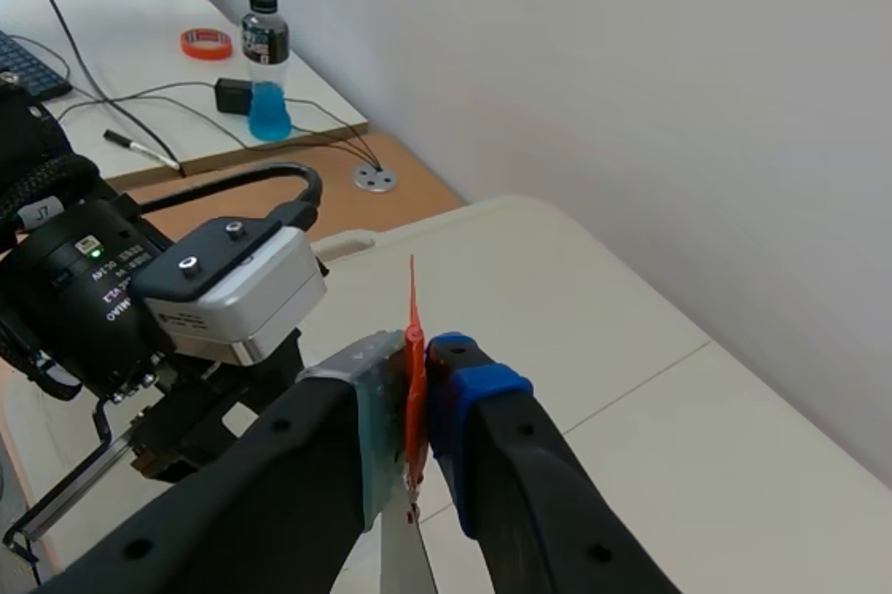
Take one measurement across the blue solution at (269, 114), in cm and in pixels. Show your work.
Actual size ≈ 9.3 cm
Opposite edges: (269, 83), (269, 140)
Size in pixels = 140 - 83 = 57 px
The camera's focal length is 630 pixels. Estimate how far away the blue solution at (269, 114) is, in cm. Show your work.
Depth = focal length × actual size / size in pixels = 630 × 9.3 / 57 = 102.8 cm
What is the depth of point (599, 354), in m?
0.572
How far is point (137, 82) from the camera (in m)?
1.107
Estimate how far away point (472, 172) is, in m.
1.023
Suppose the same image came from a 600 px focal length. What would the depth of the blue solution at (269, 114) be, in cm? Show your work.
Depth = focal length × actual size / size in pixels = 600 × 9.3 / 57 = 97.9 cm
